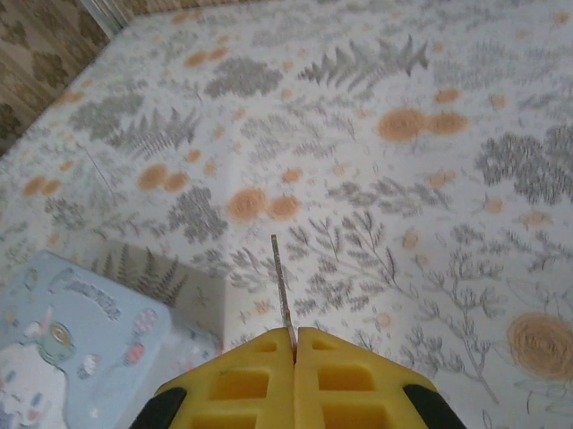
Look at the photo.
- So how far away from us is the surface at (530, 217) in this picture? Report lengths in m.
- About 0.26 m.
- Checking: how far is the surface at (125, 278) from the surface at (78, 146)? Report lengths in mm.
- About 284 mm.
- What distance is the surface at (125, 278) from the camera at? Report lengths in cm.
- About 35 cm.
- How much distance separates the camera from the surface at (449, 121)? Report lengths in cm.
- About 33 cm.
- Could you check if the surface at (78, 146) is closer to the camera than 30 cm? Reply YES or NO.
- NO.
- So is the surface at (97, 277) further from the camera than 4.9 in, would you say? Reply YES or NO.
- YES.
